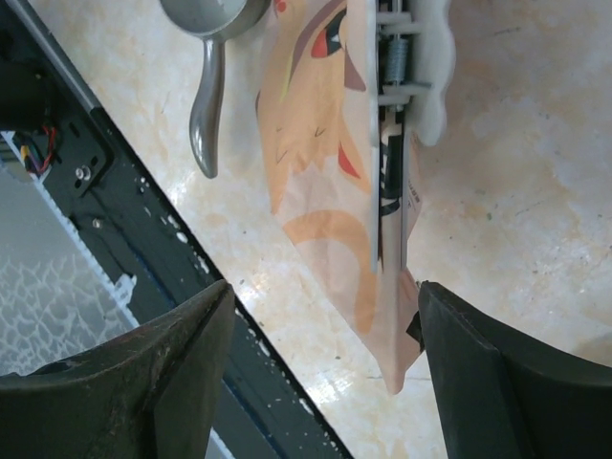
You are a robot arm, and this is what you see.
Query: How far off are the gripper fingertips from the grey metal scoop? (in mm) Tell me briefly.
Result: Something like 226 mm.
